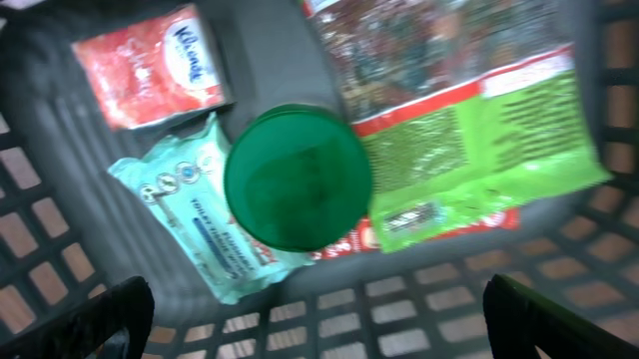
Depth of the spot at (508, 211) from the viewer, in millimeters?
219 millimeters or so.
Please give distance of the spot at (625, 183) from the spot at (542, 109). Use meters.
They're about 0.07 meters apart.
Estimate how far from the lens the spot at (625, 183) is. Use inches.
Approximately 7 inches.
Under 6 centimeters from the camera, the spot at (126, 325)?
No
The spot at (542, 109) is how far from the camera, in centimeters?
19 centimeters.
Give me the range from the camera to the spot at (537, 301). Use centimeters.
Maybe 8 centimeters.
